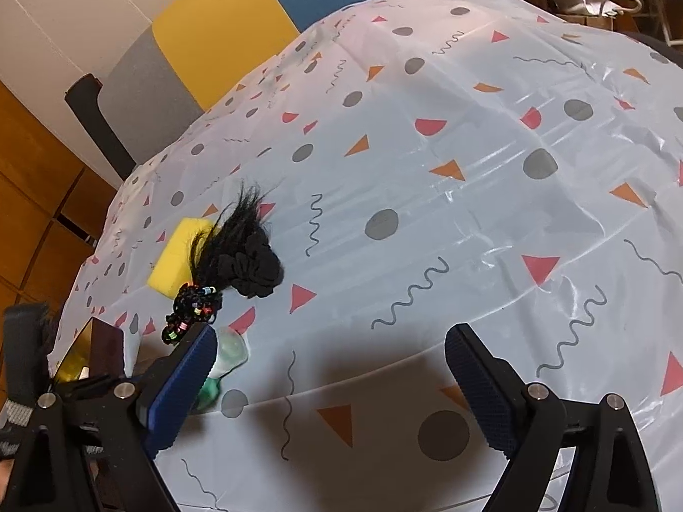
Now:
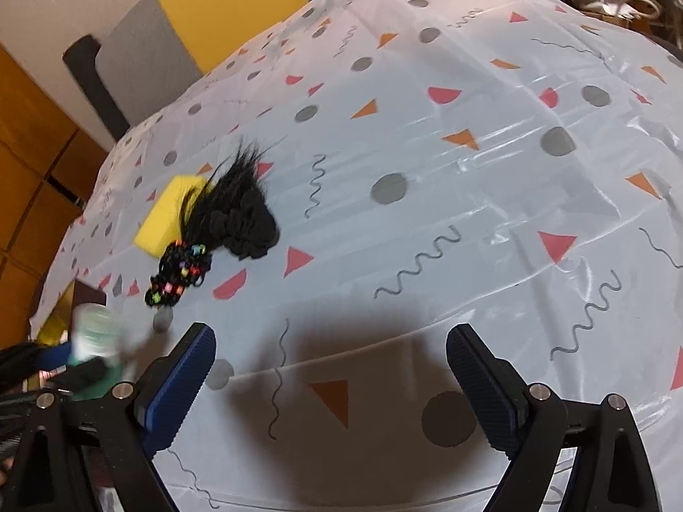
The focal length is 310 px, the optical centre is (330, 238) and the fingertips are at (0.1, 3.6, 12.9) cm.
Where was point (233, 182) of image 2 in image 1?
[238, 225]
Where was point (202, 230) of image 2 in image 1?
[212, 272]
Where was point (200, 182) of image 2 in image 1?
[206, 226]
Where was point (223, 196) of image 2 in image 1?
[229, 239]
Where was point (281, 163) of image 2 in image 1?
[282, 204]
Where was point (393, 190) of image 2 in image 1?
[386, 226]
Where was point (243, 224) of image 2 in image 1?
[249, 266]
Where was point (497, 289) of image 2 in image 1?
[484, 314]
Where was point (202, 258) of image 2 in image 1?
[213, 297]
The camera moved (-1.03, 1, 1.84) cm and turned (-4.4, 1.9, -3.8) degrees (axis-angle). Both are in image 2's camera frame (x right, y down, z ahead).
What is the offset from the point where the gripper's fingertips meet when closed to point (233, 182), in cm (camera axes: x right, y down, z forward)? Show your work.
In image 1: (238, 225)
Lens distortion: too large to triangulate
Depth by eye ≈ 27.4 cm
Right of the camera ≈ -8.9 cm
Down from the camera ≈ -5.2 cm
From the fingertips = (right, down, depth) - fingertips = (-8.9, -5.2, 27.4) - (0.1, 3.6, 12.9) = (-9.0, -8.8, 14.5) cm
If I closed now, would that point be between the fingertips? no
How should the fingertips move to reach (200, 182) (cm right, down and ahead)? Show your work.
In image 1: (206, 226)
Lens distortion: too large to triangulate
Depth by eye ≈ 30.9 cm
Right of the camera ≈ -14.0 cm
Down from the camera ≈ -6.0 cm
From the fingertips = (right, down, depth) - fingertips = (-14.0, -6.0, 30.9) - (0.1, 3.6, 12.9) = (-14.1, -9.6, 18.0) cm
If I closed now, would that point be between the fingertips? no
